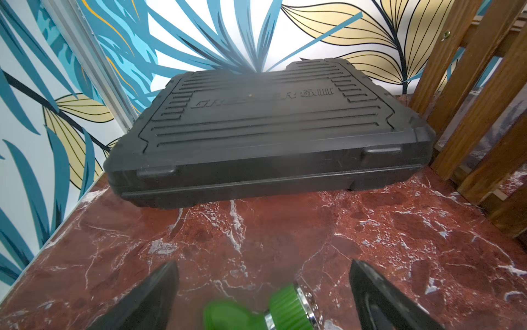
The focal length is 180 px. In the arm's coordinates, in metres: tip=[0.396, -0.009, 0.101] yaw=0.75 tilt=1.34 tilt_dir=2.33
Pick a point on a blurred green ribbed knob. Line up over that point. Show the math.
Blurred green ribbed knob: at (285, 302)
Spot straight below the gripper: (267, 305)
Gap right in the image ≈ 0.013 m
Gap up in the image ≈ 0.000 m
Image right, in the arm's axes = (cos(yaw), sin(yaw)) = (cos(0.75), sin(0.75)) = (0.732, 0.682)
Image up, in the arm's axes = (-sin(yaw), cos(yaw)) = (-0.682, 0.732)
Move = gap right × image right + gap up × image up = 0.013 × (0.732, 0.682) + 0.000 × (-0.682, 0.732) = (0.010, 0.009) m
New position = tip + move = (0.396, -0.009) + (0.010, 0.009) = (0.406, 0.000) m
Distance to move = √(0.010² + 0.009²) = 0.013 m
Lined up before moving (within 0.02 m)? 0.013 < 0.02, so yes
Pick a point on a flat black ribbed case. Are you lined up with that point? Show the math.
Flat black ribbed case: at (256, 128)
Spot straight below the gripper: (267, 305)
Gap right in the image ≈ -0.008 m
Gap up in the image ≈ 0.151 m
Image right, in the arm's axes = (cos(yaw), sin(yaw)) = (cos(0.75), sin(0.75)) = (0.732, 0.682)
Image up, in the arm's axes = (-sin(yaw), cos(yaw)) = (-0.682, 0.732)
Move = gap right × image right + gap up × image up = -0.008 × (0.732, 0.682) + 0.151 × (-0.682, 0.732) = (-0.109, 0.105) m
New position = tip + move = (0.396, -0.009) + (-0.109, 0.105) = (0.287, 0.096) m
Distance to move = √((-0.109)² + 0.105²) = 0.151 m
Lined up (within 0.02 m)? 0.151 ≥ 0.02, so no
